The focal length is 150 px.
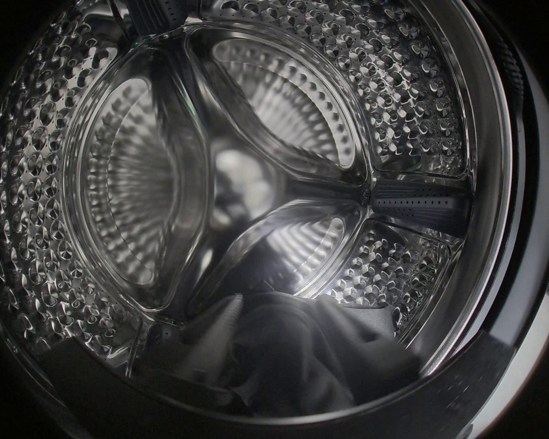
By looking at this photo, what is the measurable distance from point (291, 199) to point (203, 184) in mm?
106

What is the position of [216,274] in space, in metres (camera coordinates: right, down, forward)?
(-0.076, 0.073, 0.181)

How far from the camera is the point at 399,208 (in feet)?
0.606

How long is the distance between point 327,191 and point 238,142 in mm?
151

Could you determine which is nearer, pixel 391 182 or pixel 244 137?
pixel 244 137

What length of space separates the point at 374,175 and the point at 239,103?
27.0 cm

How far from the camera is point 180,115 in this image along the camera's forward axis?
0.397ft

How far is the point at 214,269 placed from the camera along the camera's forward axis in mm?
178

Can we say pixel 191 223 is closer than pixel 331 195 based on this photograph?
Yes

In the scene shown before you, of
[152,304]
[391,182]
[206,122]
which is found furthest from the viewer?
[391,182]

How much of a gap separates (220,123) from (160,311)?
0.278 m

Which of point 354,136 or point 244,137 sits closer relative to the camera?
point 244,137

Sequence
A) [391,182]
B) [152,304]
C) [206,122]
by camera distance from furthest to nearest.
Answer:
[391,182] > [152,304] > [206,122]

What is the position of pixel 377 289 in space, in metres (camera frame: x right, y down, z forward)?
(0.174, 0.119, 0.205)

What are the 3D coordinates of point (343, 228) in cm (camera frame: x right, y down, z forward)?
(14.1, 1.9, 28.7)

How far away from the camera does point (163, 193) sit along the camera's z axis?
140 millimetres

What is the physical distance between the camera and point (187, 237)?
0.155m

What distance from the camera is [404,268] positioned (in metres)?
0.186

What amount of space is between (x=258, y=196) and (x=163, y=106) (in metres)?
0.155

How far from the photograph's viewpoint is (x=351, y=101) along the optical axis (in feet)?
0.687

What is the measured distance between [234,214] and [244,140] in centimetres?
8.1

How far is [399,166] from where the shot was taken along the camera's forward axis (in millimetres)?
203

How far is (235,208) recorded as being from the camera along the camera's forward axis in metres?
0.163
